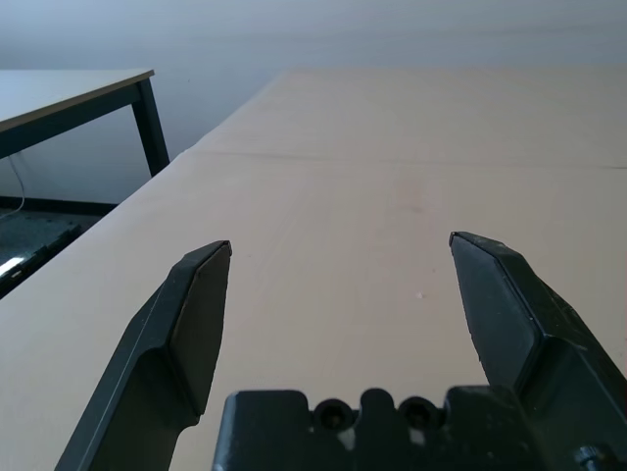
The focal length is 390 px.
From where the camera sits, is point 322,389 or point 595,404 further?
point 322,389

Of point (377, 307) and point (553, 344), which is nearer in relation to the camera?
point (553, 344)

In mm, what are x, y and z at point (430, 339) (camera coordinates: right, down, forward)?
(63, 54, 207)

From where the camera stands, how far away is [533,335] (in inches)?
2.99

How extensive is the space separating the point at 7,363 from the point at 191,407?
170mm

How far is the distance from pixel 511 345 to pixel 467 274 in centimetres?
2.8

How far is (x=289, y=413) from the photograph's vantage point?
6.3 cm

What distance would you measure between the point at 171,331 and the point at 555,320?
78 mm

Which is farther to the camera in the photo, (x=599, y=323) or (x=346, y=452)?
(x=599, y=323)

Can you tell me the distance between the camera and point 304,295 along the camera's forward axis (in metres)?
0.239

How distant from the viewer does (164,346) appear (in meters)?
0.077

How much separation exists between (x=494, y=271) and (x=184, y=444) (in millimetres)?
140

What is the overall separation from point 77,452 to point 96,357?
0.529 ft

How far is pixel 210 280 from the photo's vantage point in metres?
0.105

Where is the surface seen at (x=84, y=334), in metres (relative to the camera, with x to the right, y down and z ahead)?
(-0.127, 0.054, 0.214)

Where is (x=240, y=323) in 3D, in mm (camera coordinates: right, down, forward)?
(-42, 49, 220)

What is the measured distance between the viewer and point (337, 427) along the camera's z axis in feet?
0.207

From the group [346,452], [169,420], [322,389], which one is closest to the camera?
[346,452]

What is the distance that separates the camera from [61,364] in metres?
0.196

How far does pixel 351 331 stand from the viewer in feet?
0.700

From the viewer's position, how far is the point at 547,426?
0.076 metres

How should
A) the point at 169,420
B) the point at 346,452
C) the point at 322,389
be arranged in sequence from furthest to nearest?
the point at 322,389 → the point at 169,420 → the point at 346,452

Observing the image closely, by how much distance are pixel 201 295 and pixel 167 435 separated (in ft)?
0.104
